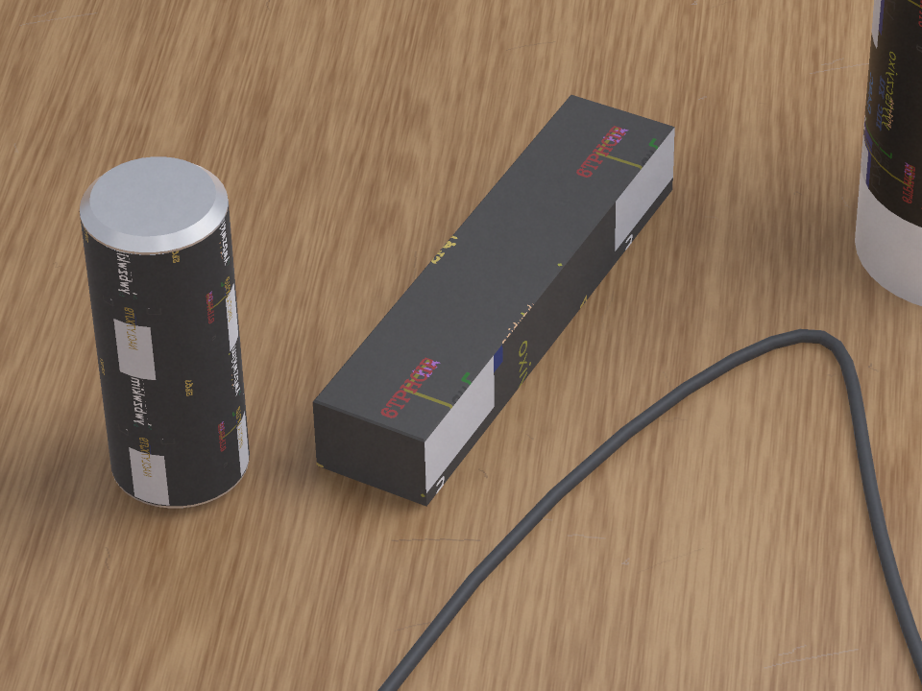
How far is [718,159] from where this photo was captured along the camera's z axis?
1388mm

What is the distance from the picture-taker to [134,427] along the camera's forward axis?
1207 mm

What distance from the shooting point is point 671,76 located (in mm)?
1432

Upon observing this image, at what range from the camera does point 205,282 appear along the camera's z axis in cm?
116.5

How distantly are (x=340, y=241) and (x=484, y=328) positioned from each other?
11.8cm

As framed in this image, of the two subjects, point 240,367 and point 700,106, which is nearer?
point 240,367

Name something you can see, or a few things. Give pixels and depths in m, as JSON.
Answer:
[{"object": "can", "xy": [166, 330], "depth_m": 1.171}]

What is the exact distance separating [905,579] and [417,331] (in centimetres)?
20.9

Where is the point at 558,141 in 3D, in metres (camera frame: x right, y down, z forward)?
(0.040, -0.084, 1.343)

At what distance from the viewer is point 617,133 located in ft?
4.415

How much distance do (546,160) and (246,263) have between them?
0.428 ft

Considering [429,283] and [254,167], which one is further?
[254,167]

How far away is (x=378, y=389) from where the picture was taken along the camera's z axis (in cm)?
123.2

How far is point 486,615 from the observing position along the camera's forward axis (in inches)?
46.92

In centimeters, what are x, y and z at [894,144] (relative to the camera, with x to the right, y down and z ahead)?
(16.9, -7.9, 127.6)

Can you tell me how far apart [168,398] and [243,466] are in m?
0.059

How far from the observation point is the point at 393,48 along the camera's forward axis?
4.760ft
